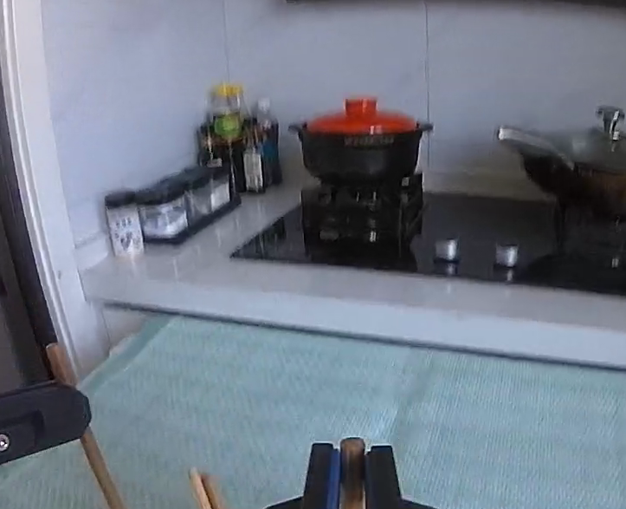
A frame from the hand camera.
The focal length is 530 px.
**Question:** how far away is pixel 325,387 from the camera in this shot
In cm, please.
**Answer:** 60.6

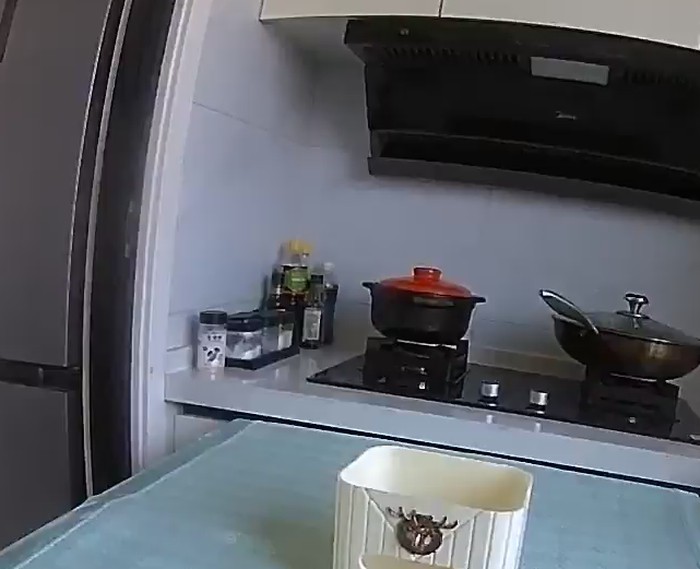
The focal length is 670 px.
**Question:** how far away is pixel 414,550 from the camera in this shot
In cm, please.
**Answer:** 52.1

